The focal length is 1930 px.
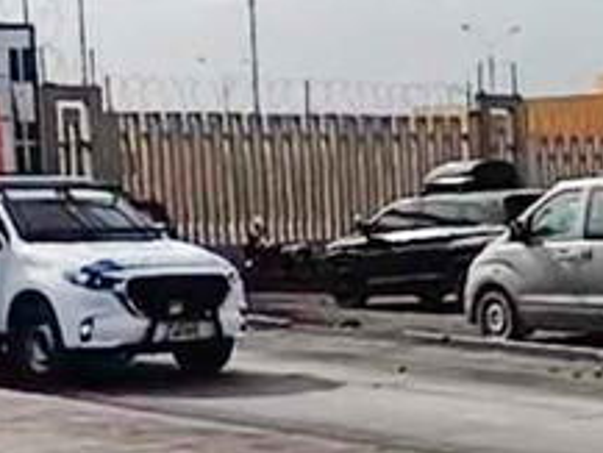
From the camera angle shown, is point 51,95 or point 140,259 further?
point 51,95

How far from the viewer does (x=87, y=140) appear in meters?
26.7

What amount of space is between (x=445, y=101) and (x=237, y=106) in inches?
226

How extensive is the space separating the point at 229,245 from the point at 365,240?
4.28 meters

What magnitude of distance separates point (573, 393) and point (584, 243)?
3.33 metres

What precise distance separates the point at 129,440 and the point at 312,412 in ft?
6.60

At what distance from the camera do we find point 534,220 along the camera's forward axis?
1860cm

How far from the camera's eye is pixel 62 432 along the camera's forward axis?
1259cm

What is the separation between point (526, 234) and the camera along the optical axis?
18.7 metres

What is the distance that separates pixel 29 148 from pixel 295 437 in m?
14.9

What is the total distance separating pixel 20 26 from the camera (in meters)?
26.9

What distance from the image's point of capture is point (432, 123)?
30.5 m

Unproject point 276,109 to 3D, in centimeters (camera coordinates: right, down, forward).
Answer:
(-37, -174, 2892)

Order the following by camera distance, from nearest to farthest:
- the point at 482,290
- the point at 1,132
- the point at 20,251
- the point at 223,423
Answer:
the point at 223,423 < the point at 20,251 < the point at 482,290 < the point at 1,132

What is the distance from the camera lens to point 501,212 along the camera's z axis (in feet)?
74.0

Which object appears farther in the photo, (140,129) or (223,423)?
(140,129)

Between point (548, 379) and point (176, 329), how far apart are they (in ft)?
9.91

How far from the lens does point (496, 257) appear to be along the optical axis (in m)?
19.0

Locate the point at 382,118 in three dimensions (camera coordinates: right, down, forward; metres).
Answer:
(1.22, -1.65, 29.71)

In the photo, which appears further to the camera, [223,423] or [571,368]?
[571,368]

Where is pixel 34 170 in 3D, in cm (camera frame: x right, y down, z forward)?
(-366, -77, 2640)

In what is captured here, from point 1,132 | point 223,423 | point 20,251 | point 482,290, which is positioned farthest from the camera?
point 1,132

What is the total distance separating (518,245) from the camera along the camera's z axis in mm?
18761
